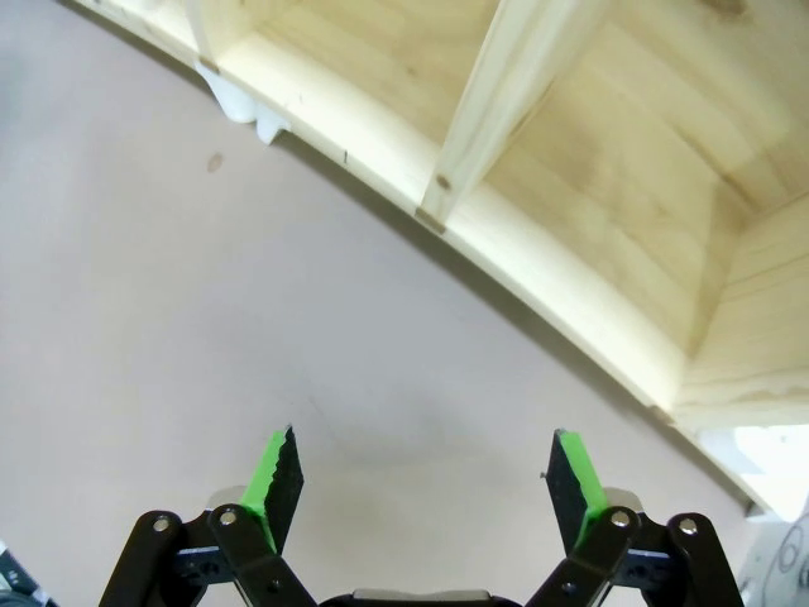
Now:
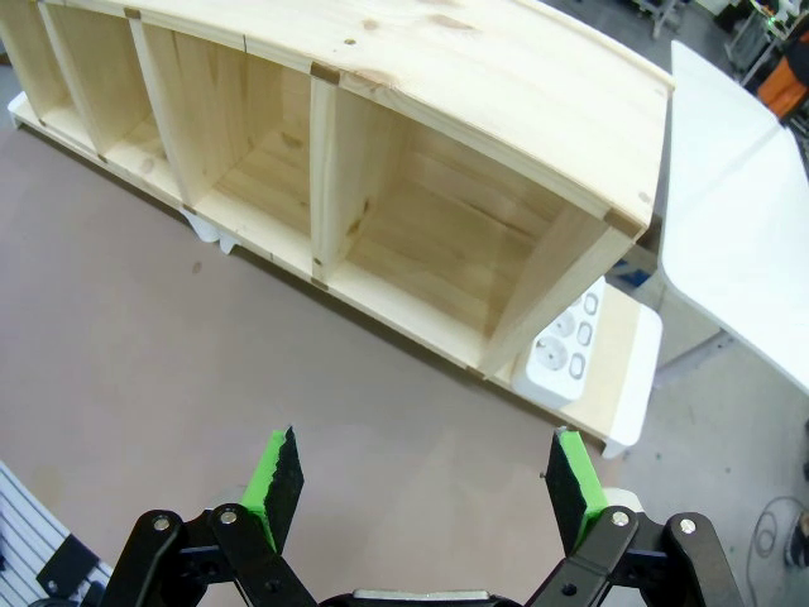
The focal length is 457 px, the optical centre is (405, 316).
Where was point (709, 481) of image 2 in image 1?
hidden
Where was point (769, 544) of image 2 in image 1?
[791, 559]
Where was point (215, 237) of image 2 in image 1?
[250, 114]
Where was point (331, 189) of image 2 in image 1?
[551, 21]
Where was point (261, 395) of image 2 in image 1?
[300, 396]
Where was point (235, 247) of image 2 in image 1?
[282, 133]
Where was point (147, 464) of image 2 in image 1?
[112, 484]
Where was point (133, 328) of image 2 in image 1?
[104, 256]
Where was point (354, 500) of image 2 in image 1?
[433, 577]
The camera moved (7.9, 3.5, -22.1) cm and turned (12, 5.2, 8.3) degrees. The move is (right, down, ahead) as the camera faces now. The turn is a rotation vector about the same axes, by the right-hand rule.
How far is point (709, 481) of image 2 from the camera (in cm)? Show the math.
Match in image 1: hidden, so can't triangulate
Depth ≈ 152.9 cm
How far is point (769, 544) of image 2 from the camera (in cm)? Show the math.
Match in image 1: (791, 559)
Lens distortion: too large to triangulate
Depth ≈ 143.9 cm
